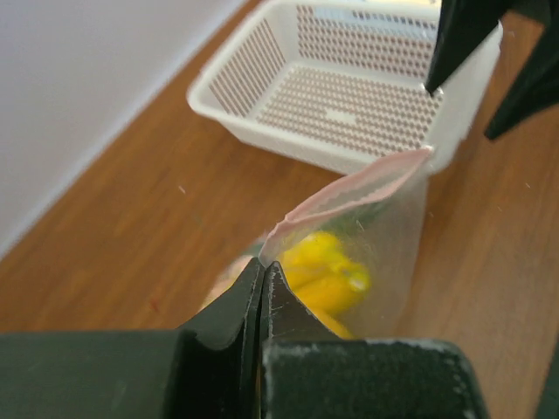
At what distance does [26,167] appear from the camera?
20.56 inches

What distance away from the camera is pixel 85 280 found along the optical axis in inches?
18.87

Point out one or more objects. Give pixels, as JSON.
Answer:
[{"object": "pink zip strip", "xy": [349, 185]}]

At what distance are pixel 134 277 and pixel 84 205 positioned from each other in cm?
17.8

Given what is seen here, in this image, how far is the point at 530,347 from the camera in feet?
1.09

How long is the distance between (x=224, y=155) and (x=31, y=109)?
28.9cm

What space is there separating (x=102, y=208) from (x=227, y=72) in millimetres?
289

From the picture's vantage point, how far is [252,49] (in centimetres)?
53.2

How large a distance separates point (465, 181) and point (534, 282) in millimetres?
140

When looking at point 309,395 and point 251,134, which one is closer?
point 309,395

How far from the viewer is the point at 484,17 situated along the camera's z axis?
241mm

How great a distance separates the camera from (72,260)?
0.50 meters

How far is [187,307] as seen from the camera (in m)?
0.43

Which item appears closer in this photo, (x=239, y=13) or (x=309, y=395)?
(x=309, y=395)

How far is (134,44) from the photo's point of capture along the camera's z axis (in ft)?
1.95

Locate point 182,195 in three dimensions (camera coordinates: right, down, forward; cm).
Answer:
(-15.7, -2.6, 51.7)

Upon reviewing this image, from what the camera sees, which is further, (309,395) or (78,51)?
(78,51)

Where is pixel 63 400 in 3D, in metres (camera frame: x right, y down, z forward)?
(-0.020, 0.017, 0.030)
